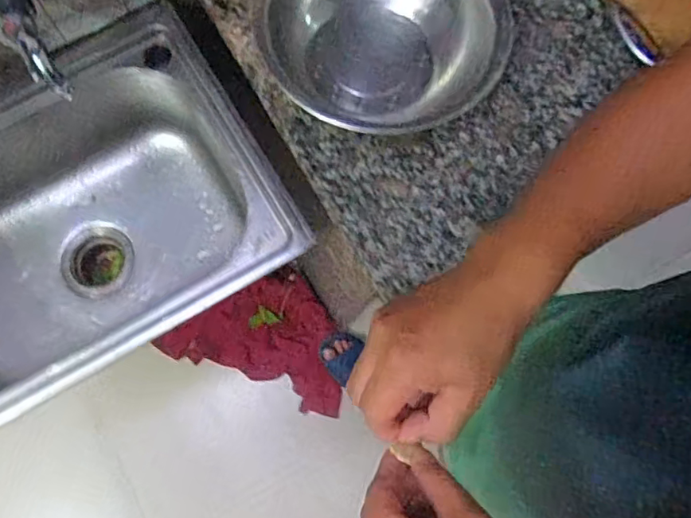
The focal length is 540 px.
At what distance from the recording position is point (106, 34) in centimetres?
65.7

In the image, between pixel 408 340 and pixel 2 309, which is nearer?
pixel 408 340

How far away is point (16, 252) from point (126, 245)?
162mm

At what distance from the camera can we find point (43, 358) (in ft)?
2.39

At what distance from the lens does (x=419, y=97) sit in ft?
2.24

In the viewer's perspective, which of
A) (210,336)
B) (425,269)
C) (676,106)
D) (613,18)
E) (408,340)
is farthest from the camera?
(210,336)

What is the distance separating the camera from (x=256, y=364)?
129.3cm

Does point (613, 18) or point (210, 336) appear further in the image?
point (210, 336)

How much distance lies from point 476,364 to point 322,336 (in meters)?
1.00

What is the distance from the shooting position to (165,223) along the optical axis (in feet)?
2.62

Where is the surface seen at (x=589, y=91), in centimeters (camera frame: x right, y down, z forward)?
(29.2, -20.6, 70.6)

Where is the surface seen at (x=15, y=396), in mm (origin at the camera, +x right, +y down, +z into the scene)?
(-362, 151, 557)

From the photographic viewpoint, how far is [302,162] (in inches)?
25.20

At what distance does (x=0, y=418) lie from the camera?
54.7 cm

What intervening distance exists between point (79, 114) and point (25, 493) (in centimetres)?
100.8

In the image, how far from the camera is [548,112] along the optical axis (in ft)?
2.28

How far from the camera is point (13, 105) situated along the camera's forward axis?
65.7 cm

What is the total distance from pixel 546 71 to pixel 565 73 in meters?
0.02

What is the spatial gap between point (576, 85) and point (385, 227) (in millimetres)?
303

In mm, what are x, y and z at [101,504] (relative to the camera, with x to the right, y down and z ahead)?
(-583, 584, 1248)

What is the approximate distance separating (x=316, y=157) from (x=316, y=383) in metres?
0.78

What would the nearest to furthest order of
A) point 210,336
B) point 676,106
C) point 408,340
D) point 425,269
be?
point 408,340, point 676,106, point 425,269, point 210,336

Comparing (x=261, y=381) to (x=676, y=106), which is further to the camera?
(x=261, y=381)
